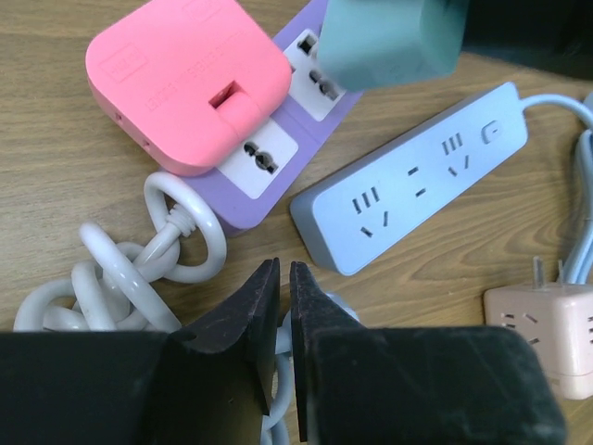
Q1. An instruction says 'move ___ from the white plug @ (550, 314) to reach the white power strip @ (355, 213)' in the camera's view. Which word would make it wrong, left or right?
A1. right

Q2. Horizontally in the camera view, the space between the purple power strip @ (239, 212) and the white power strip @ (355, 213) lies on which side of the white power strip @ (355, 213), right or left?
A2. left

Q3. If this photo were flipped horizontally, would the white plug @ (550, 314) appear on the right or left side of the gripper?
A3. left

